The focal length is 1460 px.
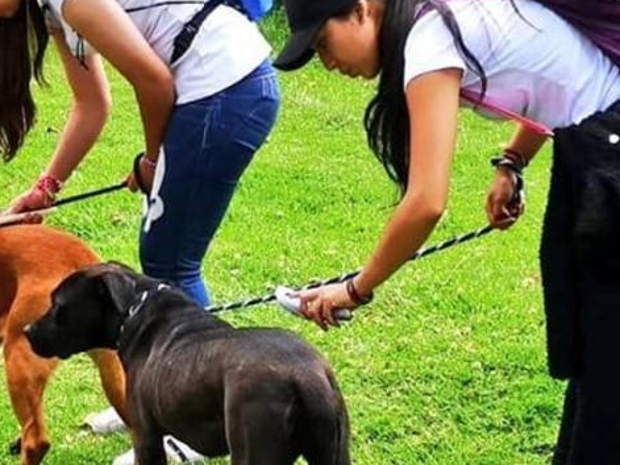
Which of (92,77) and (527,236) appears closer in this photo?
(92,77)

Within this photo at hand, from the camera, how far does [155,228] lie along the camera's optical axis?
507cm

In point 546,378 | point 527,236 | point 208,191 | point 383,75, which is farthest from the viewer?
point 527,236

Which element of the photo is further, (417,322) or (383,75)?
(417,322)

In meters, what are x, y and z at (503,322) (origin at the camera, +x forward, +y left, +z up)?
(7.13, -0.93, -0.43)

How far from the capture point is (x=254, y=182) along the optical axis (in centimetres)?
935

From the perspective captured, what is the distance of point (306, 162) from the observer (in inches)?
390

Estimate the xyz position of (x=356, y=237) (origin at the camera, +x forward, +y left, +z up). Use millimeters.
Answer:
(8490, -263, -31)

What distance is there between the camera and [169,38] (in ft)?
15.9

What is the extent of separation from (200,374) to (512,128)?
6522mm

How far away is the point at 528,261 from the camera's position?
26.6ft

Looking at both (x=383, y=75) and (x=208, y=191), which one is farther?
(x=208, y=191)

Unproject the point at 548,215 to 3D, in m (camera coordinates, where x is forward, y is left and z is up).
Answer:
(4.30, -0.68, 0.05)

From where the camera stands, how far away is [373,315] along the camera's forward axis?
7.26 metres

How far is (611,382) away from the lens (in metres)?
4.37

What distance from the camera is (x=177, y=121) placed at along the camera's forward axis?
16.0 feet

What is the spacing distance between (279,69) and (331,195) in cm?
518

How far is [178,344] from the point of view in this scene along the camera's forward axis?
456 cm

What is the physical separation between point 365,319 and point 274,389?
123 inches

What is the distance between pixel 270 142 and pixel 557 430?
4.84 metres

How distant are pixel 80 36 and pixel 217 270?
323cm

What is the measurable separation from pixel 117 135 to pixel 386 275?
6339mm

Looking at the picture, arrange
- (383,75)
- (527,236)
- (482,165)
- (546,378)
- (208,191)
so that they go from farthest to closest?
1. (482,165)
2. (527,236)
3. (546,378)
4. (208,191)
5. (383,75)
